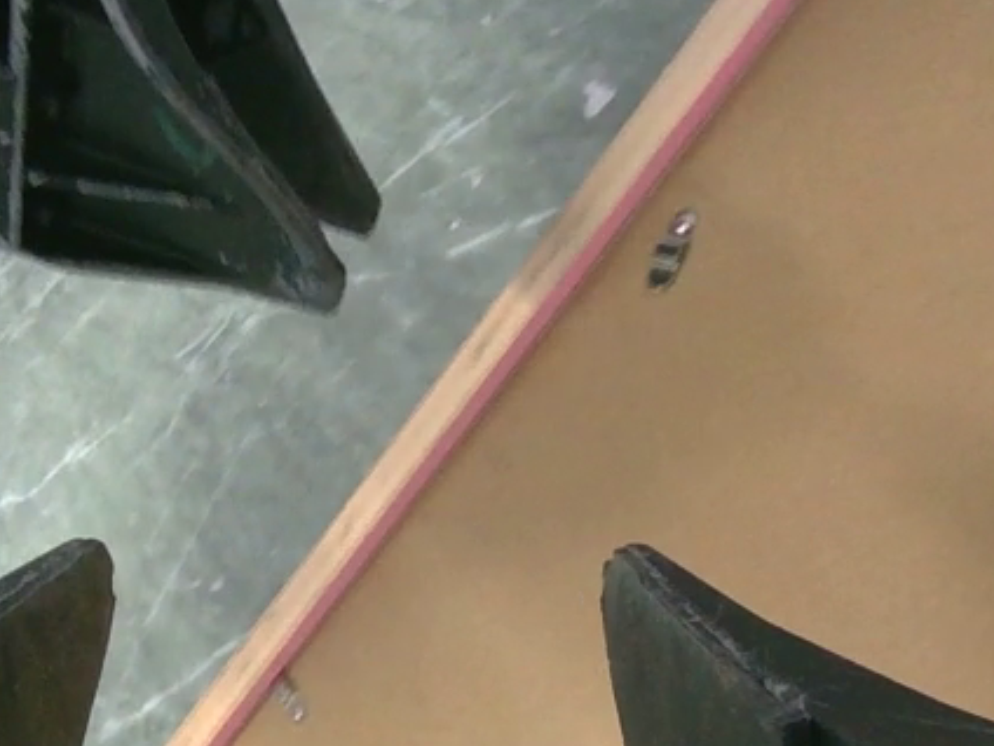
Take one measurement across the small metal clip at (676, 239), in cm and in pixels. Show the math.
Actual size ≈ 2.3 cm
Edge pixels: (651, 290), (690, 212)
Size in the image = √((690 − 651)² + (290 − 212)²) = 87 px
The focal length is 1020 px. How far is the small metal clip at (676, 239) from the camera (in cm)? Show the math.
Distance = focal length × actual size ÷ size in the image = 1020 × 2.3 ÷ 87 = 27.0 cm
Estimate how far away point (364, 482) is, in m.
0.32
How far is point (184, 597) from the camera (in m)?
0.41
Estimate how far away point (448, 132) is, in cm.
35.6
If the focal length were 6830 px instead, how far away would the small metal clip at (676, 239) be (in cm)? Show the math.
Distance = focal length × actual size ÷ size in the image = 6830 × 2.3 ÷ 87 = 180.6 cm
